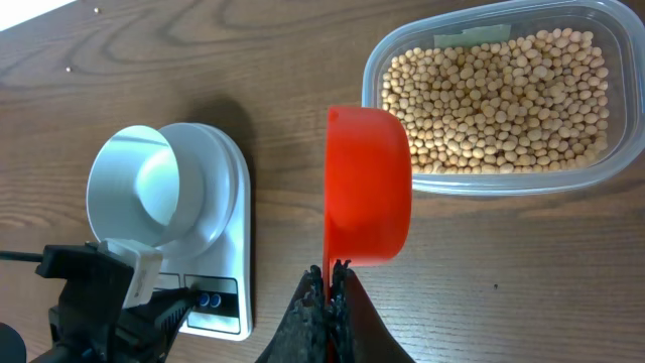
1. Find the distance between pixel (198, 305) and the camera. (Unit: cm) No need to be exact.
33
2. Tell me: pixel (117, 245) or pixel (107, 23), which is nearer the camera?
pixel (117, 245)
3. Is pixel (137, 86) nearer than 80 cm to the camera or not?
Yes
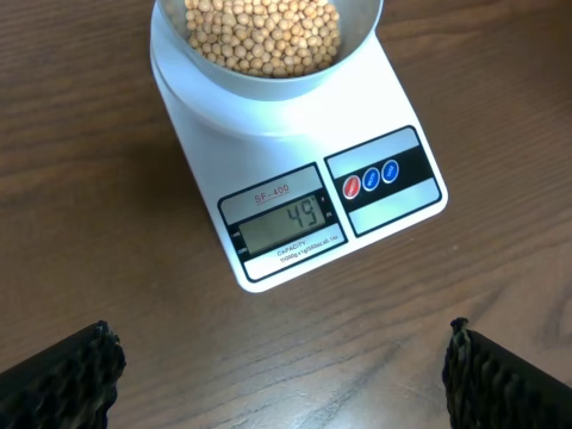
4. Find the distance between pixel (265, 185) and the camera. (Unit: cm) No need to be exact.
24
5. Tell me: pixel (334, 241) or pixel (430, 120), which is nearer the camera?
pixel (334, 241)
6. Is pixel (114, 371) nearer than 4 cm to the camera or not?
No
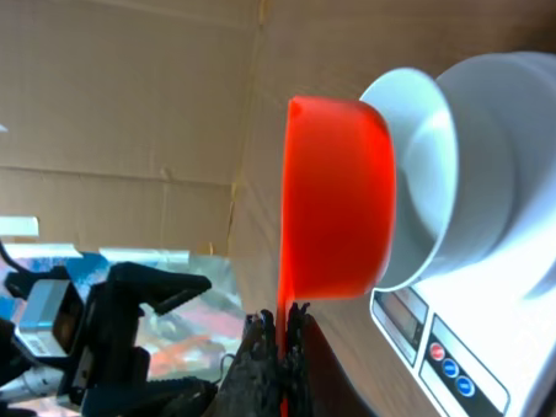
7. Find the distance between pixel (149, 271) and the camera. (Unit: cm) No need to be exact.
35
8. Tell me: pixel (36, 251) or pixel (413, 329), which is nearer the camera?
pixel (413, 329)
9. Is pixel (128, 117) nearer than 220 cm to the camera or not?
Yes
